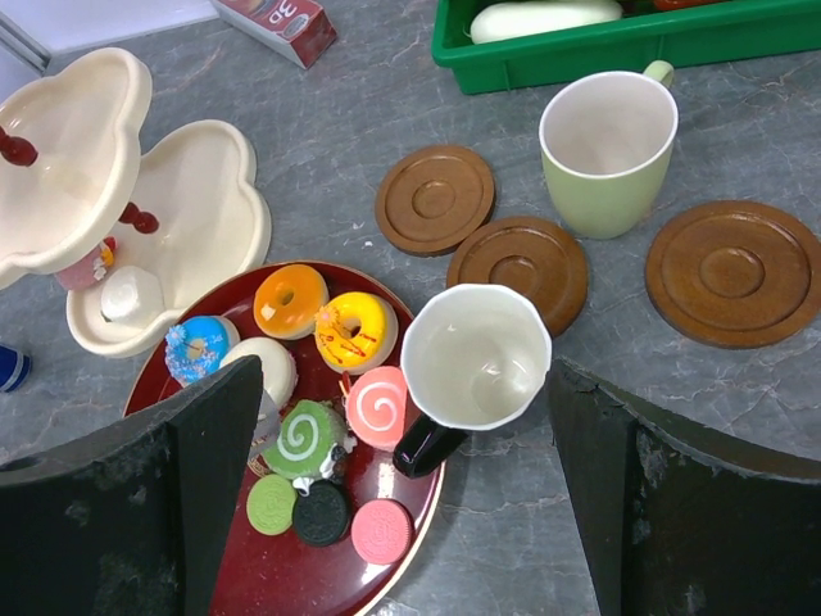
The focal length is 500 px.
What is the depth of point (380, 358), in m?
0.394
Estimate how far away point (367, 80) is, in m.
0.538
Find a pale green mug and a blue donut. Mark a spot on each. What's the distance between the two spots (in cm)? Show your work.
Pale green mug: pixel (608, 127), depth ≈ 35.8 cm
Blue donut: pixel (198, 347), depth ≈ 44.1 cm
Difference in the image plane ≈ 36.7 cm
Depth difference = 44.1 - 35.8 = 8.3 cm
Distance = √(difference in the image plane² + depth difference²) = √(36.7² + 8.3²) = 37.6 cm
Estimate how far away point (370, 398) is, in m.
0.366
